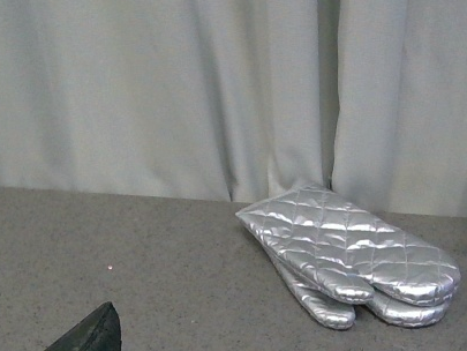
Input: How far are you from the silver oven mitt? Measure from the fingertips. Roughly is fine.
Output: Looks like 45 centimetres.
